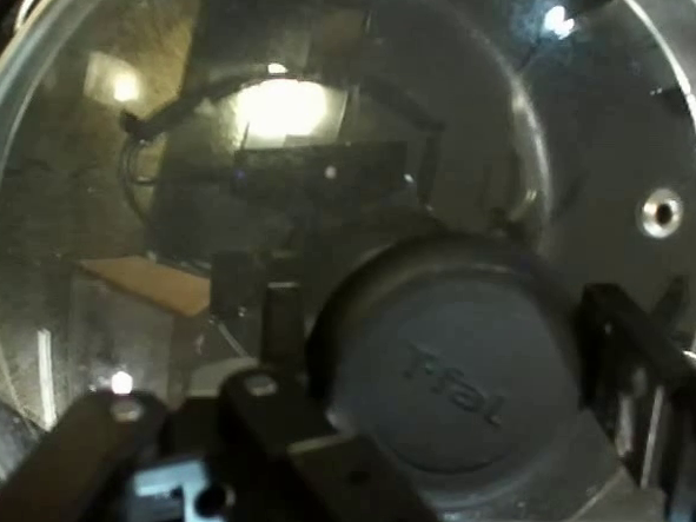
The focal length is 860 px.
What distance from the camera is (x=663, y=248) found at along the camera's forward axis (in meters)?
0.21

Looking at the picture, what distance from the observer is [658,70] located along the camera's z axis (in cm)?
19.9

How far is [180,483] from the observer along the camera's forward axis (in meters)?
0.11

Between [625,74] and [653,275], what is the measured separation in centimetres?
4.8

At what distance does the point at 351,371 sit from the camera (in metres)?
0.15

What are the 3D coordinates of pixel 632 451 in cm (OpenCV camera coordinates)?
(4.7, 3.1, 14.6)

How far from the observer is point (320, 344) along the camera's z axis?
155 mm

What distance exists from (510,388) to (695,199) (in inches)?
3.18

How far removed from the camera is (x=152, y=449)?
110 millimetres

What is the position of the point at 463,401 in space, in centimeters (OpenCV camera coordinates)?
(2.0, 2.5, 15.6)

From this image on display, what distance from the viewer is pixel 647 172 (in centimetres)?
20.6

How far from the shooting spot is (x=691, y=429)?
121 millimetres

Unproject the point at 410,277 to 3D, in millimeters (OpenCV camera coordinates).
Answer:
(11, 3, 152)

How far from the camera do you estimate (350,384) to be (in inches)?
5.97

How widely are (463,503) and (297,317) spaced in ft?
0.15

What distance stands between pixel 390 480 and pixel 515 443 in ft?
0.22
